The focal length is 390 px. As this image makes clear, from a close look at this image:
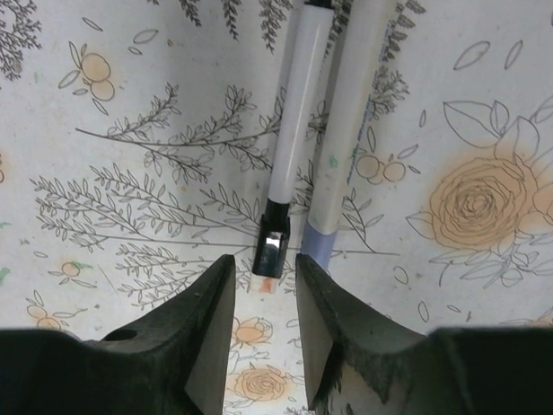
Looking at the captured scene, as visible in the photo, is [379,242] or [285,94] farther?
[379,242]

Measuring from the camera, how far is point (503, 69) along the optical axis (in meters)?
0.133

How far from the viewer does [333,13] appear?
0.413 ft

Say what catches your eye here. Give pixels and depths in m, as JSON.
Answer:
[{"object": "black cap", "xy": [272, 248], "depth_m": 0.161}]

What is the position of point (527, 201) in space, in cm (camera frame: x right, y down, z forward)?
(9.9, -0.2, 15.4)

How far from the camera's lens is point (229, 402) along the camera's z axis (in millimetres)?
217

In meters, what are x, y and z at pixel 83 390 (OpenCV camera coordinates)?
(-0.018, 0.017, 0.035)

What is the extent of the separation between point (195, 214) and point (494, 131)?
0.388ft

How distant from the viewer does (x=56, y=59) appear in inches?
5.32

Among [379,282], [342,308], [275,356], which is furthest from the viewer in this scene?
[275,356]

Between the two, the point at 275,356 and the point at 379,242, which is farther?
the point at 275,356

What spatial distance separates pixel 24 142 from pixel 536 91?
0.189 meters

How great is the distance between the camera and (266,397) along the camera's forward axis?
213 millimetres

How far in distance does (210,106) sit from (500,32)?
0.326ft

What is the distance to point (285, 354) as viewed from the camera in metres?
0.197

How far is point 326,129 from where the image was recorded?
0.144m

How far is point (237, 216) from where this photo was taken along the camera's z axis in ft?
0.530

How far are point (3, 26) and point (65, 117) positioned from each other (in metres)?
0.034
